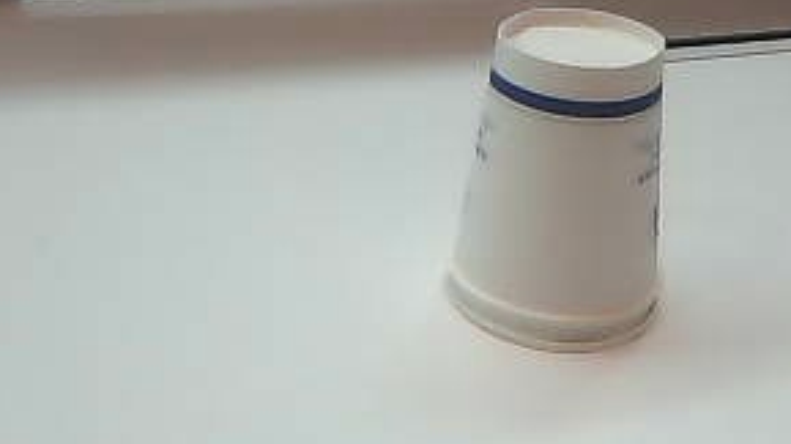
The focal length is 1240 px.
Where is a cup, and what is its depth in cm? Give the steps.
Pixel: (554, 272)
Edges: (551, 349), (559, 9)
Span in the image = sqrt((559 - 551)^2 + (349 - 9)^2) = 340 px
Physical span: about 11.2 cm
Distance from the camera = focal length * physical span / span in the image = 1240 * 11.2 / 340 = 40.8 cm
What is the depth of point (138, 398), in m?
0.37
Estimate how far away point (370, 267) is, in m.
0.45
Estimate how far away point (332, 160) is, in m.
0.52
